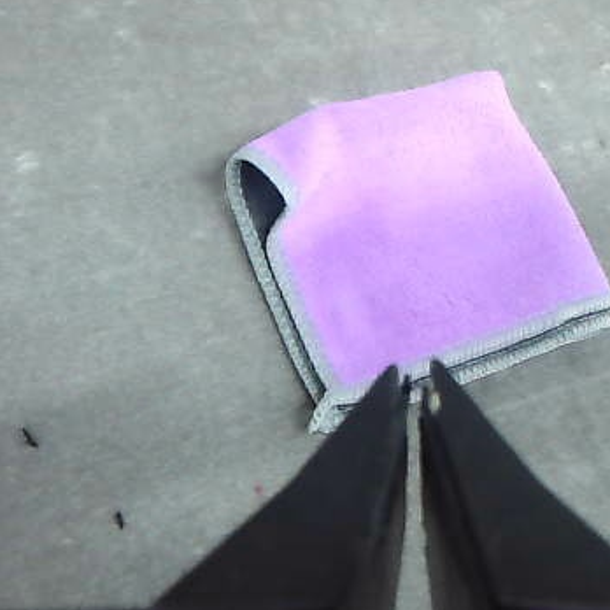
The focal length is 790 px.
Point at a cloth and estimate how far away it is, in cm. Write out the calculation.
Position in the image: (411, 226)
Opposite edges: (367, 98), (468, 379)
Span in pixels = √((468 - 367)² + (379 - 98)²) = 299 px
Actual span ≈ 12.3 cm
Depth = focal length · actual span / span in pixels = 790 · 12.3 / 299 = 32.5 cm
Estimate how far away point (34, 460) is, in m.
0.253
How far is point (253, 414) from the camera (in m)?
0.282
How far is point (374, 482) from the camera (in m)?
0.090
